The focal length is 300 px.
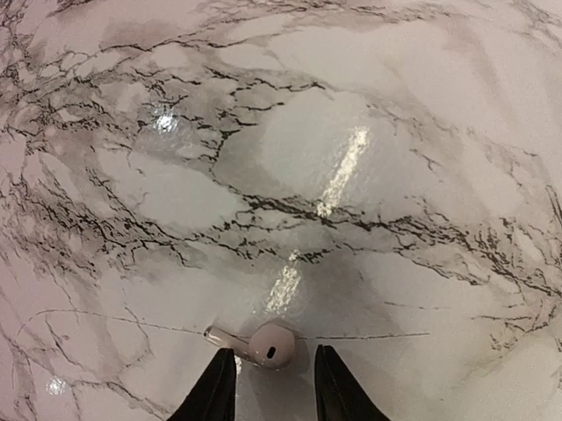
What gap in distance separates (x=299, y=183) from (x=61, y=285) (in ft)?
0.405

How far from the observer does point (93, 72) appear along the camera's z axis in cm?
13.2

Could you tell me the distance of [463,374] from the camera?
89mm

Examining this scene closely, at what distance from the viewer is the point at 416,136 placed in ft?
0.335

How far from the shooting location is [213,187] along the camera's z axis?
0.369ft

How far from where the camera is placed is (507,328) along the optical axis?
0.088 metres

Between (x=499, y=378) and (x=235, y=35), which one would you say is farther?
(x=235, y=35)

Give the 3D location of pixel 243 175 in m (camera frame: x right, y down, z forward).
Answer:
(-0.011, -0.012, 0.111)

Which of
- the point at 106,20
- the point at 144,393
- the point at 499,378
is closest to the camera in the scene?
the point at 499,378

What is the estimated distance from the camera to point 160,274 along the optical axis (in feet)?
0.369

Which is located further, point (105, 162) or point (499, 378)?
point (105, 162)

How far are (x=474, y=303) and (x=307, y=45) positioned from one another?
12.1 cm

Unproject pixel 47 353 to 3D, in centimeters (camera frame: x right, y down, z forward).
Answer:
(-12.3, 7.9, 12.0)

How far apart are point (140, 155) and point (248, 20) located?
77mm

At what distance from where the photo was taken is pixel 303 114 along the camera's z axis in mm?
110

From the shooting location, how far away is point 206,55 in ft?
0.394

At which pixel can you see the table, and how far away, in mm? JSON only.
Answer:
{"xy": [290, 167], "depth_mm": 109}

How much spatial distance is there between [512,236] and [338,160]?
0.076 meters
